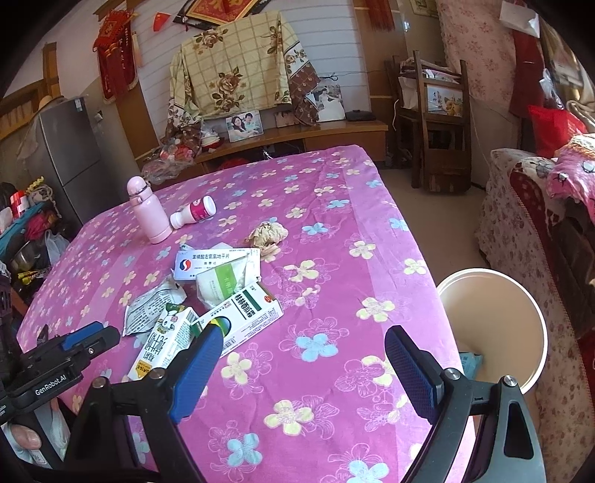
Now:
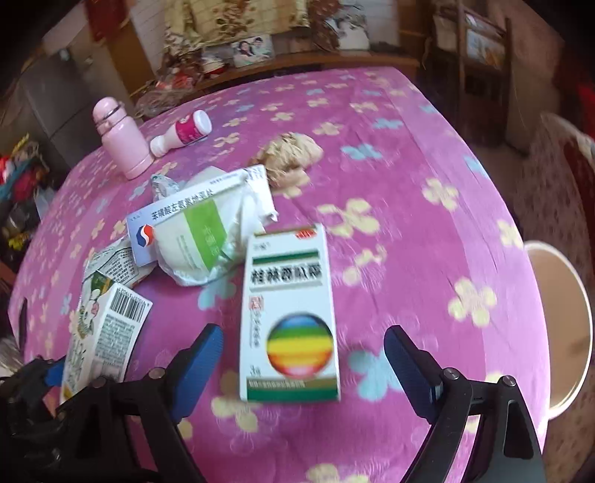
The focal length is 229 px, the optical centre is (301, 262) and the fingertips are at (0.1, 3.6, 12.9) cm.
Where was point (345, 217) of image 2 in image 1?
[299, 271]
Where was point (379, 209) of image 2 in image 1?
[319, 265]
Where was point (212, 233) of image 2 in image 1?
[229, 281]
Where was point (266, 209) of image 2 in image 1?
[258, 271]
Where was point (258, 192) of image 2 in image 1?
[255, 261]
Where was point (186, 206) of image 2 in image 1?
[215, 265]
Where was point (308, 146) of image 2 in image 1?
[279, 230]
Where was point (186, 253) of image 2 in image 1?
[214, 291]
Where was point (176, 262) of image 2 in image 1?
[208, 295]
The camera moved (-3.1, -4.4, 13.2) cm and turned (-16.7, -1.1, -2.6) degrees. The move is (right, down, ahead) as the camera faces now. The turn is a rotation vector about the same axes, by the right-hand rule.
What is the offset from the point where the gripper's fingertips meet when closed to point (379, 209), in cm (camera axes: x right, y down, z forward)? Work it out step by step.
In image 1: (319, 265)
Lens distortion: too large to triangulate
Estimated depth ~ 17.9 cm
Right of the camera ~ 6.5 cm
Down from the camera ~ -4.4 cm
Offset = (right, down, depth) - fingertips = (6.5, -4.4, 17.9) - (0.1, 3.6, 12.9) = (6.4, -8.0, 5.0) cm
If I closed now, would that point be between the fingertips? no
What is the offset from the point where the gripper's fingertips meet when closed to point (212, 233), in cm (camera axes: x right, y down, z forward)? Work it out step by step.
In image 1: (229, 281)
Lens distortion: too large to triangulate
Estimated depth ~ 14.6 cm
Right of the camera ~ -6.0 cm
Down from the camera ~ -1.9 cm
Offset = (right, down, depth) - fingertips = (-6.0, -1.9, 14.6) - (0.1, 3.6, 12.9) = (-6.1, -5.5, 1.7) cm
If I closed now, would that point be between the fingertips? no
